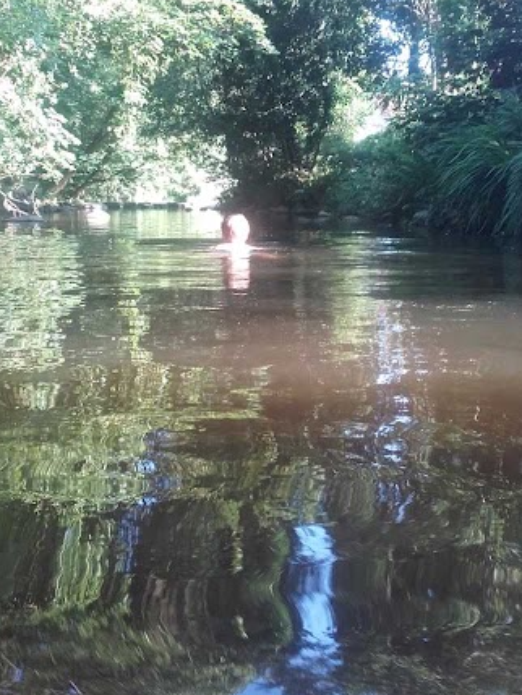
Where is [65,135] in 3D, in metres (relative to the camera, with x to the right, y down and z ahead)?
(-3.25, -3.53, 14.68)

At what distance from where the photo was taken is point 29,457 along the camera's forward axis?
281cm

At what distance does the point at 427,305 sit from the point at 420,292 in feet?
2.42

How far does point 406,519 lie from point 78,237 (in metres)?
13.7

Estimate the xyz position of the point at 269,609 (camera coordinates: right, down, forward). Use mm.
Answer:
(19, 541, 1865)

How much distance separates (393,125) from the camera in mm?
18502

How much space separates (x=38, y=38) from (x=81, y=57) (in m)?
3.69

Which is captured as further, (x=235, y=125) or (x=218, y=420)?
(x=235, y=125)

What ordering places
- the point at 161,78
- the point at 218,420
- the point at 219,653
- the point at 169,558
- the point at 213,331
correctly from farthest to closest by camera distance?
the point at 161,78 → the point at 213,331 → the point at 218,420 → the point at 169,558 → the point at 219,653

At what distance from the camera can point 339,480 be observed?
260 centimetres

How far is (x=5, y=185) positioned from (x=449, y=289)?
16525 mm

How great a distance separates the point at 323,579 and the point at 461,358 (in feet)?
7.90

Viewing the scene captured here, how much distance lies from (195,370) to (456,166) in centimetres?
1163

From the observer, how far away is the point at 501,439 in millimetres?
2978

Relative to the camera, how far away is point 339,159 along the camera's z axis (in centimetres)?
2191

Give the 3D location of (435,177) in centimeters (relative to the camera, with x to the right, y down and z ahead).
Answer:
(326, -318, 1647)

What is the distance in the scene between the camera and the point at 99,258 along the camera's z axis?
10589 mm

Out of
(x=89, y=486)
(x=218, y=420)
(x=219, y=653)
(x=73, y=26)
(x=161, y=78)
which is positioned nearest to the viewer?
(x=219, y=653)

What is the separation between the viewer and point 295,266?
9.07 m

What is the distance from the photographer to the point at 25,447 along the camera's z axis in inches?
114

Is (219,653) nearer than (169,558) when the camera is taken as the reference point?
Yes

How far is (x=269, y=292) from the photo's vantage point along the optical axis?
270 inches

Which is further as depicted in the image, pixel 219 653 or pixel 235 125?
pixel 235 125
